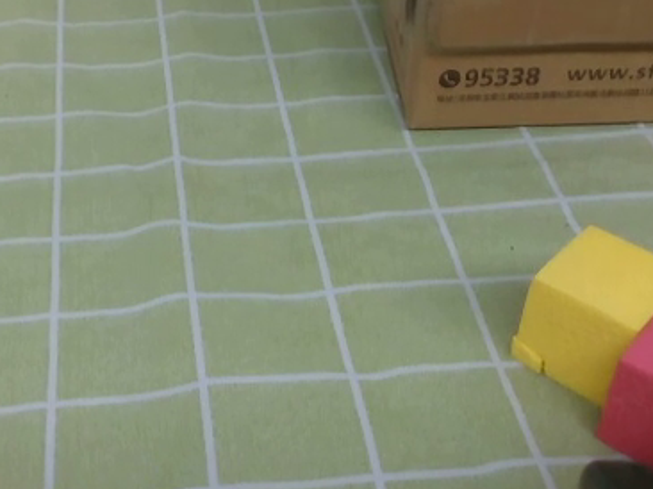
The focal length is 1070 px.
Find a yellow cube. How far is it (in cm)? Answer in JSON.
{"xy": [603, 286], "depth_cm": 33.5}
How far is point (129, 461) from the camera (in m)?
0.332
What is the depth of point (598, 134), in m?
0.463
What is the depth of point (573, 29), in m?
0.430
